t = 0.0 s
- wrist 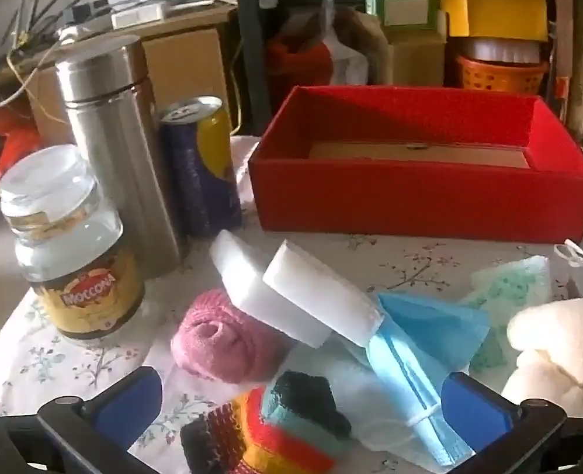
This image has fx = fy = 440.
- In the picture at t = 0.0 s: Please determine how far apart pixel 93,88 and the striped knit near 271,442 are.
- 222 mm
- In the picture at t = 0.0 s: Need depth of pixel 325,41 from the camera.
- 693 mm
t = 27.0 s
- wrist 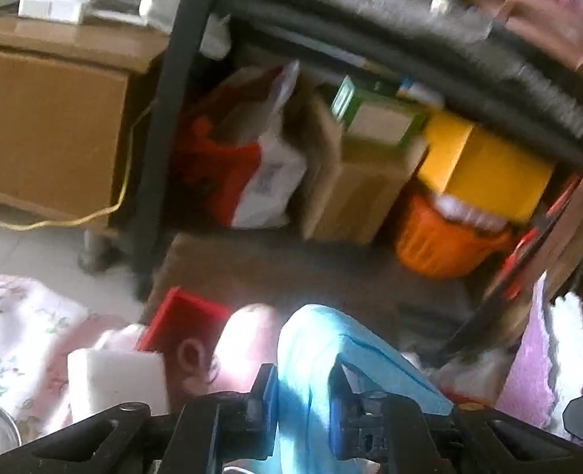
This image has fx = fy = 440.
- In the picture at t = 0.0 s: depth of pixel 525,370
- 177 mm
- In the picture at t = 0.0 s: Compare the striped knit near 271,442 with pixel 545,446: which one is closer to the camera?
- Pixel 545,446
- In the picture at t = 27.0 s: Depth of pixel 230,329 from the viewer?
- 271 mm
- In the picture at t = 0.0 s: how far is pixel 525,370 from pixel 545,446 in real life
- 120 mm
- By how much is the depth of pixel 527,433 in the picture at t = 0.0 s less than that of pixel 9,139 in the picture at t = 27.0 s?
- 416 mm
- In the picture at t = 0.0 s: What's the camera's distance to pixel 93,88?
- 237 mm
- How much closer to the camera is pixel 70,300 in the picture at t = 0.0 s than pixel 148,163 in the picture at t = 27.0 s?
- 273 mm
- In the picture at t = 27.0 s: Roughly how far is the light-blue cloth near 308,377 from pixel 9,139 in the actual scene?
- 563 mm
